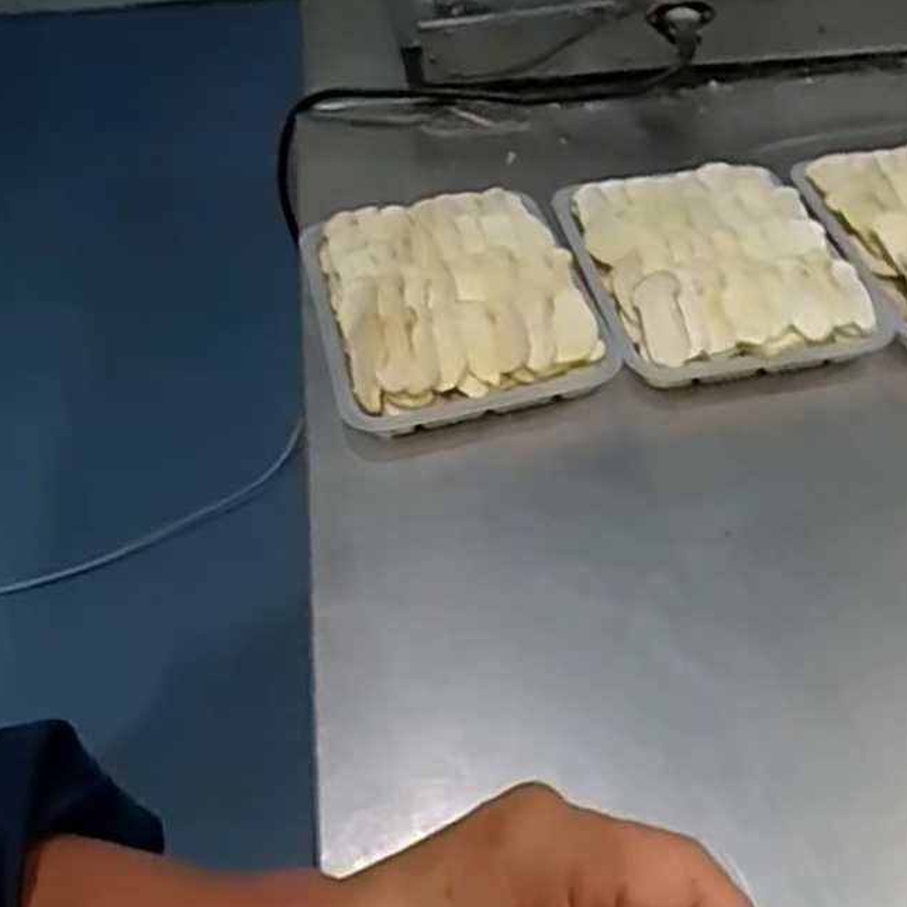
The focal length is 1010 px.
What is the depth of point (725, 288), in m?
0.525
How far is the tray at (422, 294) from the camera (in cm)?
52.9
